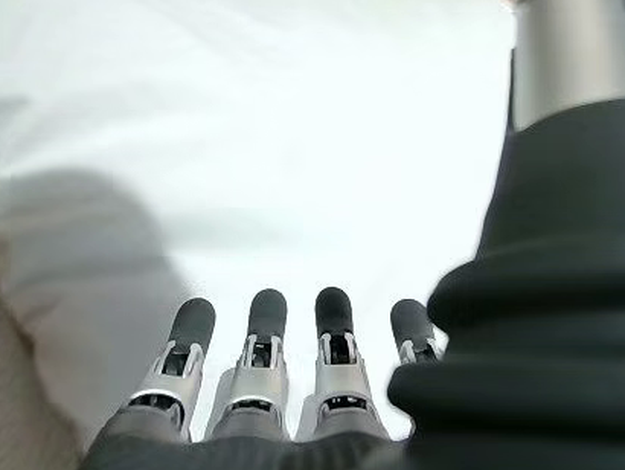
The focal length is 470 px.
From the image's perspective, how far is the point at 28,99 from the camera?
30.5 centimetres

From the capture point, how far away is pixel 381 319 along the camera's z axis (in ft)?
1.00

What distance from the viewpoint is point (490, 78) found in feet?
2.04

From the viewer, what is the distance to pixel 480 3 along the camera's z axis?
0.82 meters

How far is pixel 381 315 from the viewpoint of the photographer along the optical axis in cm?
30.8

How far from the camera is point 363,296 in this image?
1.016 feet

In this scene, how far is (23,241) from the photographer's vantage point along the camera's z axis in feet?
0.98

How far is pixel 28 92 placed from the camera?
0.31m

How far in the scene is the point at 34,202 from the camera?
0.30m

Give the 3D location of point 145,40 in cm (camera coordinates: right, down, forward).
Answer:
(-13.4, -15.8, 36.6)
